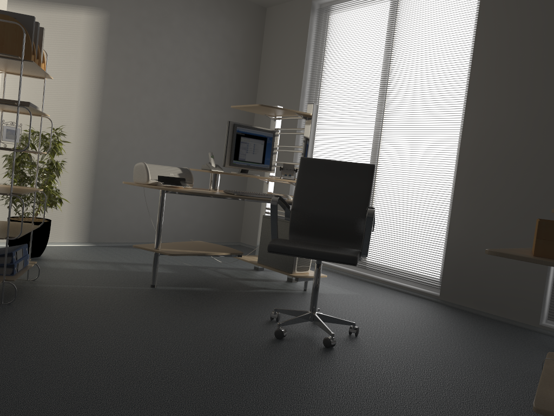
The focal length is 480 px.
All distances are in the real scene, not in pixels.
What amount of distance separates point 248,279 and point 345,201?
148 cm

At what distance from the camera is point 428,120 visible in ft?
14.2

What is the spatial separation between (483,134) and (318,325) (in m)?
2.21

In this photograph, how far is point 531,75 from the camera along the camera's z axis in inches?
143

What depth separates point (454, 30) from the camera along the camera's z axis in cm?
431

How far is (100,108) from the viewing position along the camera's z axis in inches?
188

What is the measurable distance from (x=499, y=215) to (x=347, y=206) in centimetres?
152

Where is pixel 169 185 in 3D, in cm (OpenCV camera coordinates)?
(-78, -16, 351)

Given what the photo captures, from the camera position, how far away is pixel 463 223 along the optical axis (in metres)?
3.97

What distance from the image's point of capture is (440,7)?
4314mm

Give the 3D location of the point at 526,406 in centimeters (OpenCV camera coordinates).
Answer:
(112, 89, 215)

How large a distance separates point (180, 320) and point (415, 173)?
103 inches

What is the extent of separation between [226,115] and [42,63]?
2.82 m

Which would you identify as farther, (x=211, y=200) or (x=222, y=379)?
(x=211, y=200)

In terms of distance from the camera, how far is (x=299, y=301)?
3558 mm

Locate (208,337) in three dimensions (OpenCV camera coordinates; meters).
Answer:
(-0.37, 0.69, 2.57)

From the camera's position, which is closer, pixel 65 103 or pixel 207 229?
pixel 65 103

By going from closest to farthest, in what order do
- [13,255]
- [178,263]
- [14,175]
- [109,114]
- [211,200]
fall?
[13,255]
[14,175]
[178,263]
[109,114]
[211,200]

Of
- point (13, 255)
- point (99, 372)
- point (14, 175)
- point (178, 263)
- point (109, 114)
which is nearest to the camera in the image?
point (99, 372)

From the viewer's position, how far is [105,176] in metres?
4.90

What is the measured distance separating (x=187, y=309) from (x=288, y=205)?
916mm

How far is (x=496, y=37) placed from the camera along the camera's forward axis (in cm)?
384

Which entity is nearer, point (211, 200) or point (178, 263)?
point (178, 263)
